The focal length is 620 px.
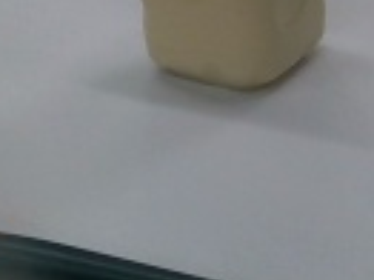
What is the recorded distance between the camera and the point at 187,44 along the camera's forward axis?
322mm

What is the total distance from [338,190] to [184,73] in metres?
0.122

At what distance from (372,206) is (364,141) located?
0.047m

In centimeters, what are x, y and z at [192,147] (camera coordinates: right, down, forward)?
(0.3, 0.4, 28.1)

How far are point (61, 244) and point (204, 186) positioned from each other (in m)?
0.067

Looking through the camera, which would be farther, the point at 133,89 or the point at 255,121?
the point at 133,89

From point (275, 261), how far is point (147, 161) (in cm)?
8.5

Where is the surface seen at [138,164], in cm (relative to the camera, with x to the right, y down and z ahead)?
(-2.1, 1.1, 27.3)

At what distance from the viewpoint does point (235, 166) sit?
0.265m

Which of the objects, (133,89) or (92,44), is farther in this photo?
(92,44)

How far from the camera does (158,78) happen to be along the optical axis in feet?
1.130

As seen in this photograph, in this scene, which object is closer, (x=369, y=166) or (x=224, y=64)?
(x=369, y=166)

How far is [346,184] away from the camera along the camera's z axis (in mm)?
246

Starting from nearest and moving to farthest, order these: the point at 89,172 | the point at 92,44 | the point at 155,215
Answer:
the point at 155,215 < the point at 89,172 < the point at 92,44

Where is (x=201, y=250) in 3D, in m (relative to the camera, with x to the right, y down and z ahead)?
(0.005, 0.040, 0.222)

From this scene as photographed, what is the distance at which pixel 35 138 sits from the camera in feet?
0.985

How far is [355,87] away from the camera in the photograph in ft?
1.036

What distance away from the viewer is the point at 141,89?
33.5cm

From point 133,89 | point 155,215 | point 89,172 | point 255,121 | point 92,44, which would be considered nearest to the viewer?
point 155,215

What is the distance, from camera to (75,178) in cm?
26.9

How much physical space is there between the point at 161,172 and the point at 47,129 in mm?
72

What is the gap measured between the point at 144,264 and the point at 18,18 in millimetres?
289

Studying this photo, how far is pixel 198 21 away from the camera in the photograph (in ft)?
1.019
